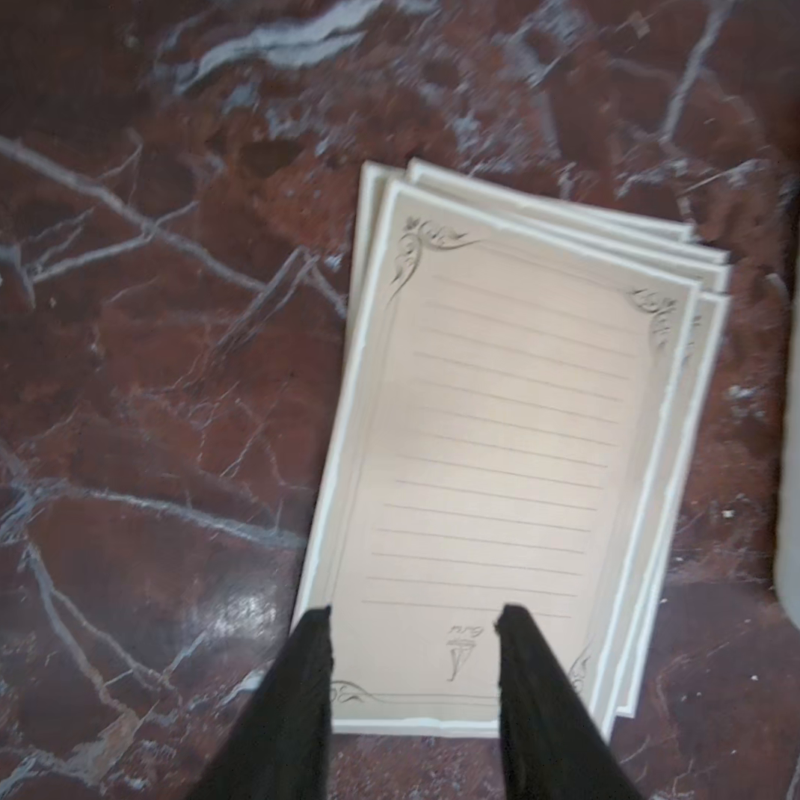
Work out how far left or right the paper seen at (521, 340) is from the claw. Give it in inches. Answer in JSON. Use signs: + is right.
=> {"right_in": 2.2}
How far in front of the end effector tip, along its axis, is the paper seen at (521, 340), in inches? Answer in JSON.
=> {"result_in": 6.8}
